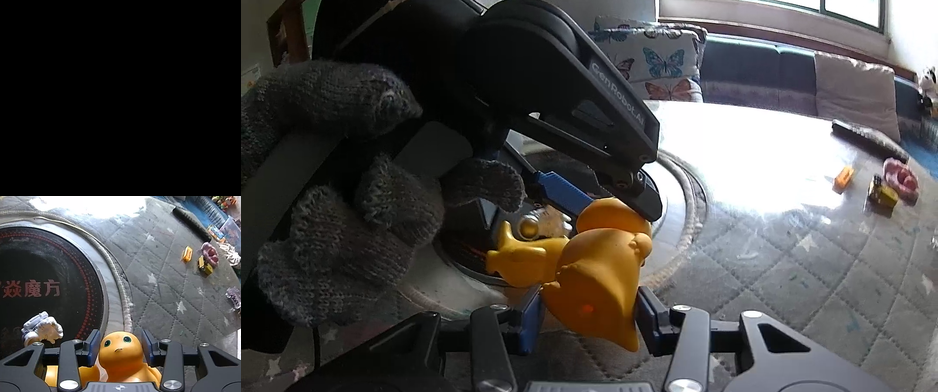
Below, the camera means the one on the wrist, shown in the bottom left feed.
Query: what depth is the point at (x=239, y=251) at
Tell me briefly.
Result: Around 1483 millimeters.
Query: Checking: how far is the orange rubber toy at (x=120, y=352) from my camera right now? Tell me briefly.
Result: That's 136 millimeters.
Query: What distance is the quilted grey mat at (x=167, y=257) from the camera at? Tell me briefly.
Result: Approximately 353 millimeters.
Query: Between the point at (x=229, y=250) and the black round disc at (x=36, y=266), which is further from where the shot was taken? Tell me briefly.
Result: Farther: the point at (x=229, y=250)
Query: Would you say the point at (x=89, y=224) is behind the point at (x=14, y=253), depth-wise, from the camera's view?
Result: Yes.
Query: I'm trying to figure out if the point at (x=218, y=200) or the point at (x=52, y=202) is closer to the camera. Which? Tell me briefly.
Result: Pretty sure it's the point at (x=52, y=202).
